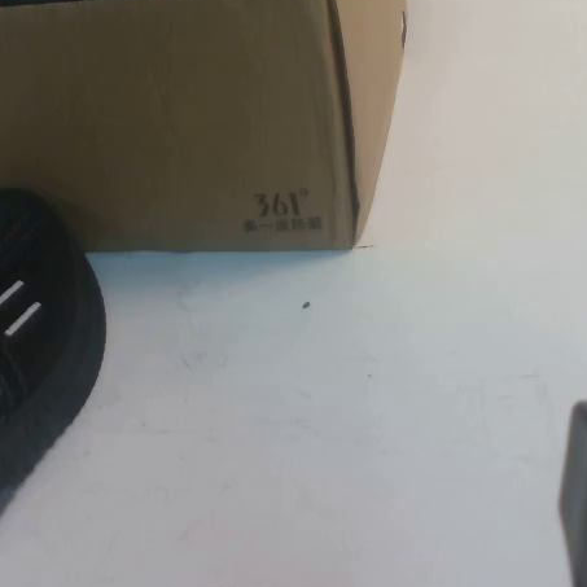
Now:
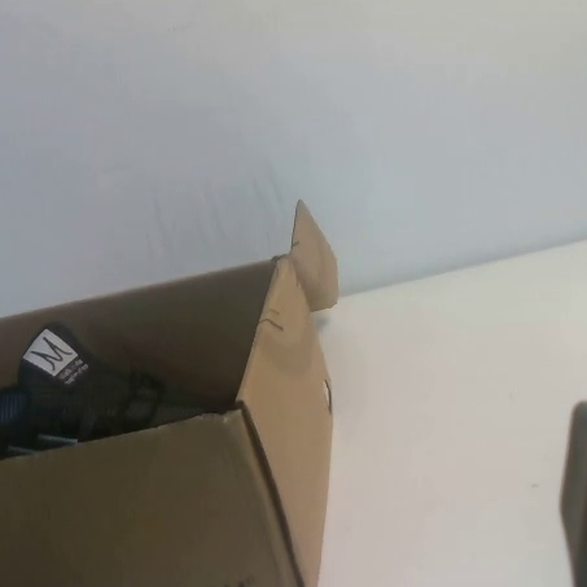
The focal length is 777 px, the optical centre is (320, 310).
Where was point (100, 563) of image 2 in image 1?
[147, 146]
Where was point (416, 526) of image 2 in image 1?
[484, 173]
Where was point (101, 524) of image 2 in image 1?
[151, 101]
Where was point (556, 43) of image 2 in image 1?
out of view
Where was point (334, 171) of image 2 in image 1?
out of view
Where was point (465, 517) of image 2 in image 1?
[540, 171]
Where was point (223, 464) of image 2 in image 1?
[294, 49]
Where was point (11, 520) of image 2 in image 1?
[52, 80]
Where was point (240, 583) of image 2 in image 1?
[292, 194]
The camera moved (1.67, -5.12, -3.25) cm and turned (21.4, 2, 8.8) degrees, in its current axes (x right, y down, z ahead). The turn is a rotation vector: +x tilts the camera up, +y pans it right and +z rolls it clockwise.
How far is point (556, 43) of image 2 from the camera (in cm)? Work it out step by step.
In image 1: out of view, so can't triangulate
Estimated depth ≈ 67.5 cm
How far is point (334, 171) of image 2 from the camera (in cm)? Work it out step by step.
In image 1: out of view, so can't triangulate
Estimated depth ≈ 72.5 cm
